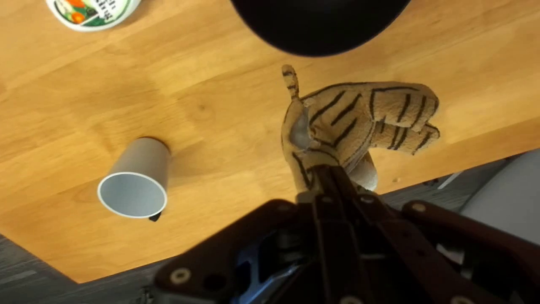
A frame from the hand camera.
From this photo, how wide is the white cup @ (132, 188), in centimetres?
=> About 10.2 centimetres.
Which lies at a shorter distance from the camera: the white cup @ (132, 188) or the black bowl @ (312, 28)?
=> It looks like the black bowl is nearer.
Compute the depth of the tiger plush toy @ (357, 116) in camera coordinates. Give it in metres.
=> 0.186 metres or so.
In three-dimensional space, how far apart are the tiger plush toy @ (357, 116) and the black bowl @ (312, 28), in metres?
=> 0.161 metres or so.
